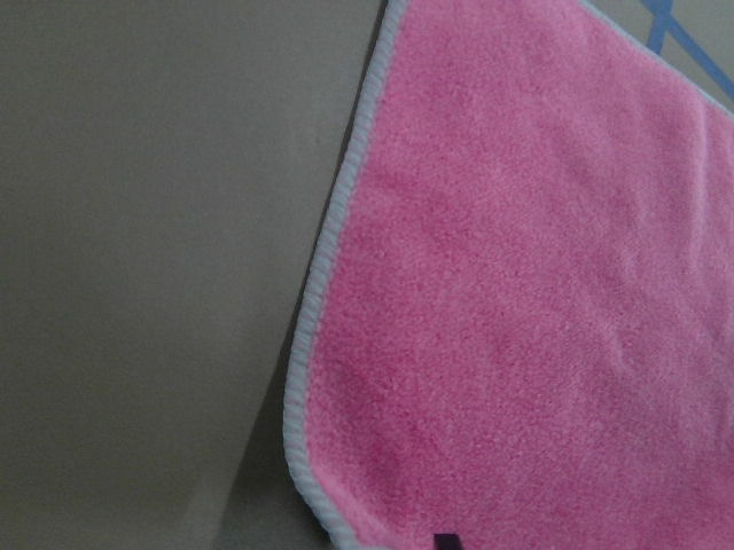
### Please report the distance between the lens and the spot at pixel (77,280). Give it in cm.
14.2

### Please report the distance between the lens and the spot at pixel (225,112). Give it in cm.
16.3

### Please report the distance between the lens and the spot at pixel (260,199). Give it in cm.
16.6

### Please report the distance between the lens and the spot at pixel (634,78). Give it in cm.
24.6

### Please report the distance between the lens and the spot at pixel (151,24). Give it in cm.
15.5

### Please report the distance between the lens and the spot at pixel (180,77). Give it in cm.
15.8

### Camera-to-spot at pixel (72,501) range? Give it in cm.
13.8

